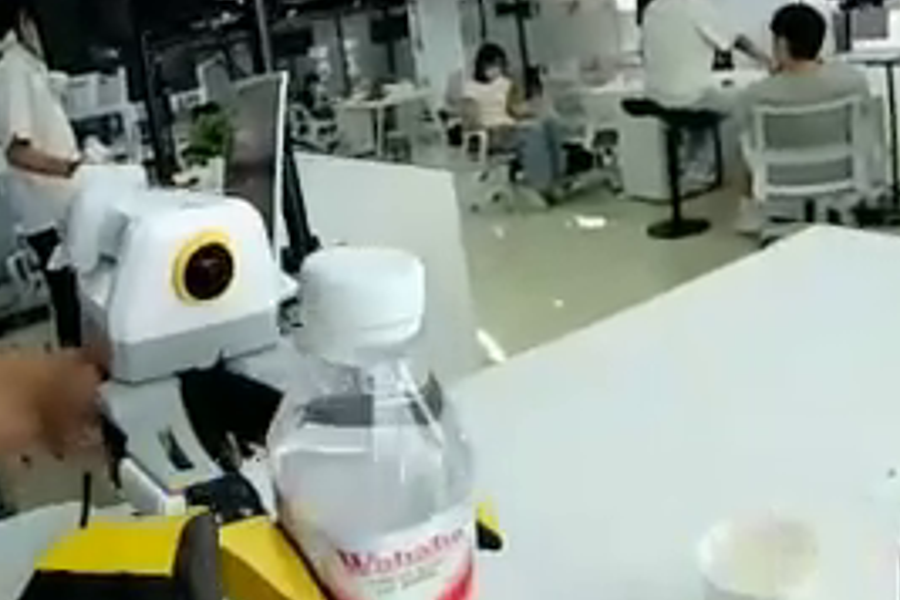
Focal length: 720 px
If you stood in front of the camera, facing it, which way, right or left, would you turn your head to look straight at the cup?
Left.
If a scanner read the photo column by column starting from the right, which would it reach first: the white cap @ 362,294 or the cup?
The cup.
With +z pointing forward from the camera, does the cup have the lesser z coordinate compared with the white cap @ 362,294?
No.
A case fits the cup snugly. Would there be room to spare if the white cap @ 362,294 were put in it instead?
Yes.
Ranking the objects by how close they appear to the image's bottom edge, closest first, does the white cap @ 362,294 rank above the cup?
No.
